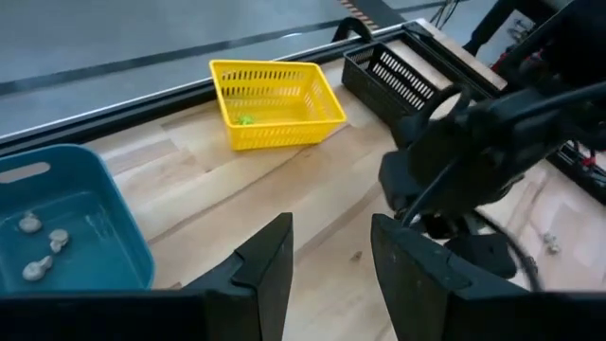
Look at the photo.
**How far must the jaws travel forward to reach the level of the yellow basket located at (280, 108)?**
around 35.1 centimetres

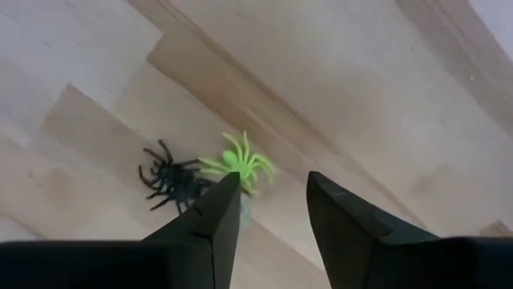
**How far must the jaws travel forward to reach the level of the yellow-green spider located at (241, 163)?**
around 1.6 centimetres

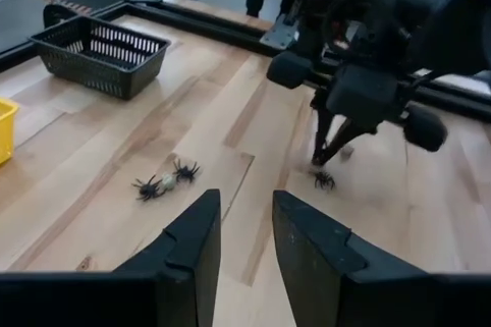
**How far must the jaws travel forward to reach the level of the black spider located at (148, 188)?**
around 19.4 centimetres

